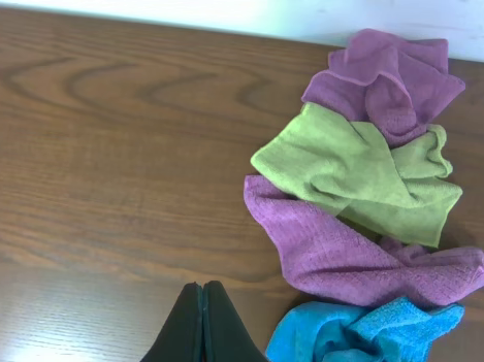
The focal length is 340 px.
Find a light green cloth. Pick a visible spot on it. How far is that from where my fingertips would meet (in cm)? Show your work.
Where the fingertips would meet: pixel (197, 306), depth ≈ 9.5 cm
Light green cloth: pixel (328, 161), depth ≈ 41.1 cm
Forward = object depth - fingertip depth = 41.1 - 9.5 = 31.6 cm
Right of the fingertips ≈ 16.1 cm
Down from the fingertips ≈ -6.2 cm
Distance = √(forward² + right² + down²) = √(31.6² + 16.1² + (-6.2)²) = 36.0 cm
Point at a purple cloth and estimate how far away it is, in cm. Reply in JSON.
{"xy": [347, 269], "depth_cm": 38.0}
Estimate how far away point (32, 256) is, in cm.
42.5
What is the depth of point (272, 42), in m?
0.475
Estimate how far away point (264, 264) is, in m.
0.424
